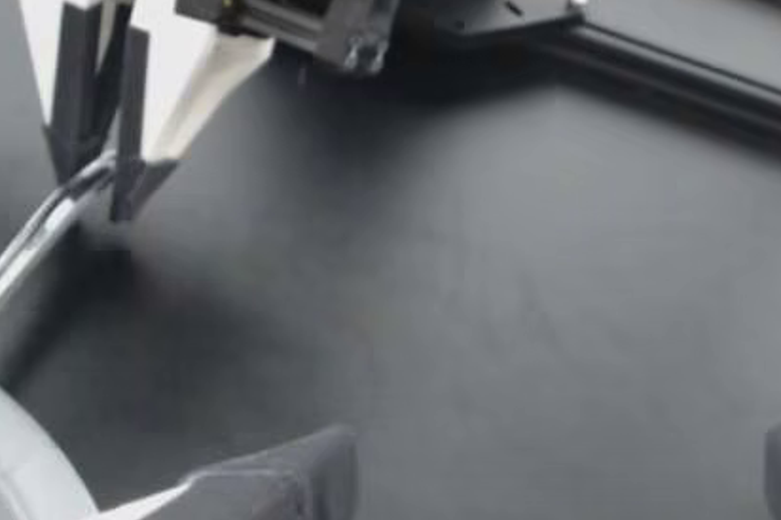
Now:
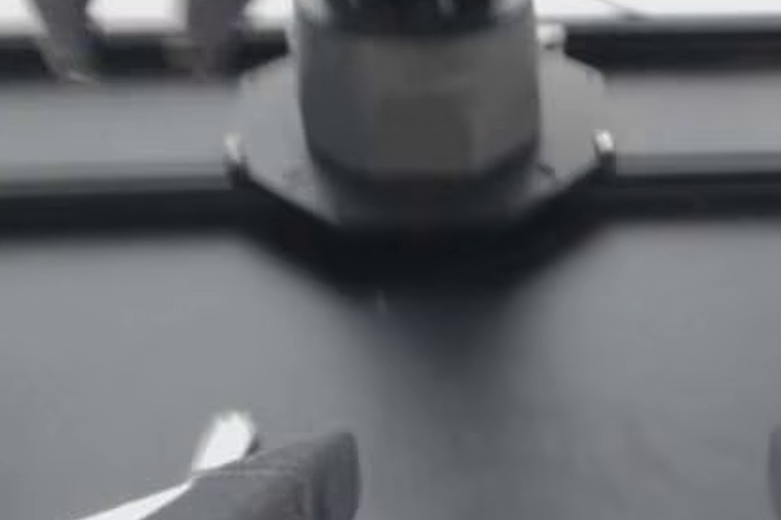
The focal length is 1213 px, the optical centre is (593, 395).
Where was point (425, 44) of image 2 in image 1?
out of view
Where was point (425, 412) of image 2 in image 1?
[321, 203]
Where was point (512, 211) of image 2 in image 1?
[466, 34]
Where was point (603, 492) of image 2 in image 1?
[483, 341]
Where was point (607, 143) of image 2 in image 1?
[582, 5]
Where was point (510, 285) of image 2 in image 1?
[441, 107]
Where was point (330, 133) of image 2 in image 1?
out of view
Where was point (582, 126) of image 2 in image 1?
out of view
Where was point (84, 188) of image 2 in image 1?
out of view
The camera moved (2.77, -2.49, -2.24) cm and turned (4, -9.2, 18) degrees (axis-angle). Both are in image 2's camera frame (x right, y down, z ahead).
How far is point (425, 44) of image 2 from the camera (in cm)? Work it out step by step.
Same point in image 1: out of view, so can't triangulate
Depth: about 56.4 cm
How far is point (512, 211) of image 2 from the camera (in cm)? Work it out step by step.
Same point in image 1: (466, 34)
Lens distortion: small
With the camera's turn undone = (466, 34) rotated by (-4, 9.2, -18) degrees = (569, 152)
Parallax in y = 152 - 211 = -59 px
Pixels from centre = 152 - 395 = -243 px
Depth = (focal length * move down - pixels from centre * move ahead) / parallax = (1213 * (-2.49) - (-243) * (-2.24)) / (-59) = (-3020.37 - 544.32) / (-59) = -3564.69 / (-59) = 60.4 cm
